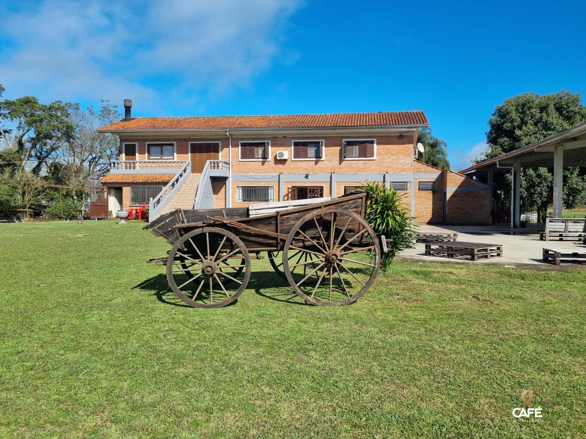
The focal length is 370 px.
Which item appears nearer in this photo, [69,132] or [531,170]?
[531,170]

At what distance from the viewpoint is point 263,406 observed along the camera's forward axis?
96.9 inches

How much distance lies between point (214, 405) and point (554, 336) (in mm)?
3440

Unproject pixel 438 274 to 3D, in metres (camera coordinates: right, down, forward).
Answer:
(2.75, 1.03, 6.95)

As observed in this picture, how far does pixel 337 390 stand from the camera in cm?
267

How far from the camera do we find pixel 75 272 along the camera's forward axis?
705cm

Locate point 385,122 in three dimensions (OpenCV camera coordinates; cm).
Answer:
(563, -592, 2252)

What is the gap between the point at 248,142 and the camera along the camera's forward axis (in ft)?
78.1

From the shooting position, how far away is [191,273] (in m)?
6.32

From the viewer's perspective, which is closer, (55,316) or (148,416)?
(148,416)

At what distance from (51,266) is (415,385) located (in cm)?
771

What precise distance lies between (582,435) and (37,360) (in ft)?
13.2

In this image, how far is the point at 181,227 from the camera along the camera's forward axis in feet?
15.4

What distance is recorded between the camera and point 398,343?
3.55 m

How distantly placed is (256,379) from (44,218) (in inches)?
1031

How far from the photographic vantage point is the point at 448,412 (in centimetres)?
240

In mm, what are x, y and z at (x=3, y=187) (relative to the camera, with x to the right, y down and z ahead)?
(-17083, -1867, 21719)

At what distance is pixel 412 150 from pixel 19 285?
20.7m

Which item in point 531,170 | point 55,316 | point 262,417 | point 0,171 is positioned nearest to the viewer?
point 262,417

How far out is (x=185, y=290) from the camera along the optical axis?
19.1 feet

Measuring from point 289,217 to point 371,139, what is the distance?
62.6ft

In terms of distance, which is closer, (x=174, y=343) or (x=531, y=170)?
(x=174, y=343)

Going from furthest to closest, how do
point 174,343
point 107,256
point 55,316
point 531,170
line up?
point 531,170 → point 107,256 → point 55,316 → point 174,343
